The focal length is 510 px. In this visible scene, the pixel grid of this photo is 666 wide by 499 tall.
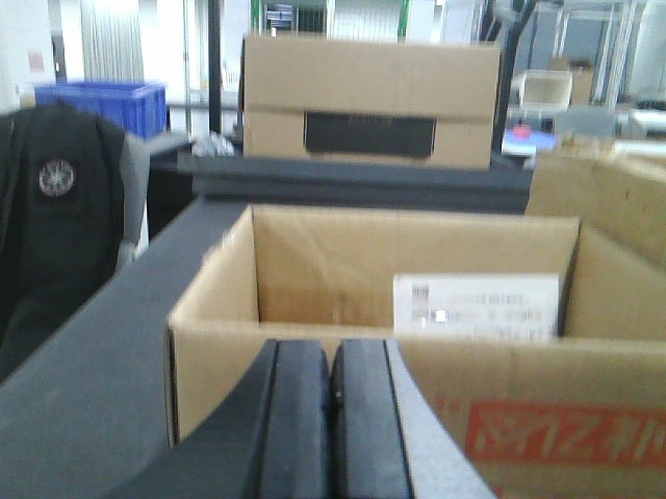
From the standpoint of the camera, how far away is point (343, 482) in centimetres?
6.5

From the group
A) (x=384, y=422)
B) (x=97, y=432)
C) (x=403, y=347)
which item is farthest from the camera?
(x=97, y=432)

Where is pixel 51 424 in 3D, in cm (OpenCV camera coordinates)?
(-18.5, 13.6, 35.6)

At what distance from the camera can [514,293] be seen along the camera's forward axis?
32.6 cm

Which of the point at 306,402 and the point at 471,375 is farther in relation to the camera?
the point at 471,375

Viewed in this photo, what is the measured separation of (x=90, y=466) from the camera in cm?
32.3

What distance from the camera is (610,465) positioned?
22.6cm

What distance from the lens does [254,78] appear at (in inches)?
37.34

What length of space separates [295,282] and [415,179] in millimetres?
589

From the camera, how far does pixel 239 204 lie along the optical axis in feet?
2.931

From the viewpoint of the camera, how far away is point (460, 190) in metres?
0.918

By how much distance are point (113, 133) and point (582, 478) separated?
1017 millimetres

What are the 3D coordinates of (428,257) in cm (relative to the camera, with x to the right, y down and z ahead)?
(7.6, 2.2, 36.5)

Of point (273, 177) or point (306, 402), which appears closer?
point (306, 402)

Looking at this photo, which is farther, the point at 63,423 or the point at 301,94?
the point at 301,94

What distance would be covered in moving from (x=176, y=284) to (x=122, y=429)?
25.8 cm

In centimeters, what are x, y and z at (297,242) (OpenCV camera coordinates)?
(-1.7, 1.1, 36.1)

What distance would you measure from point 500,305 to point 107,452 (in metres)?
0.270

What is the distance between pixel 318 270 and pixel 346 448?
11.76 inches

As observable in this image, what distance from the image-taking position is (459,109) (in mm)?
955

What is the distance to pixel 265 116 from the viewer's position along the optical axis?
97.3cm

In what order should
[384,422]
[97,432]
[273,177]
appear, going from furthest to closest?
[273,177] > [97,432] > [384,422]

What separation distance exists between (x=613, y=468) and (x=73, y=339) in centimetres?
42.9
